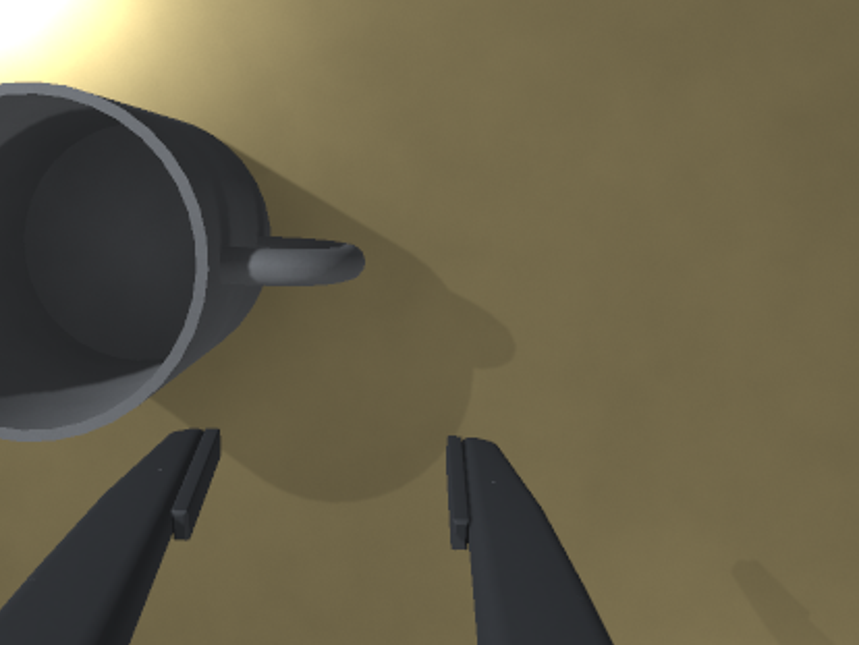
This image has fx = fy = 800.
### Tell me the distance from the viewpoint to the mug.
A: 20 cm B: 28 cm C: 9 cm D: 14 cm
B

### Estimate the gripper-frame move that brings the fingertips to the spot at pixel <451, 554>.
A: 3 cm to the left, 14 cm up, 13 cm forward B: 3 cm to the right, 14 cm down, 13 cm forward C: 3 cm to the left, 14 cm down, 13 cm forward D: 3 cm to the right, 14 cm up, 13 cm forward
B

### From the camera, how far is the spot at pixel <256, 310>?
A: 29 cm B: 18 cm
A

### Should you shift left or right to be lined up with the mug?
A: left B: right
A

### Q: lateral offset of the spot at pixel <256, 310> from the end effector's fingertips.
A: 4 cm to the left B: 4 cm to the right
A

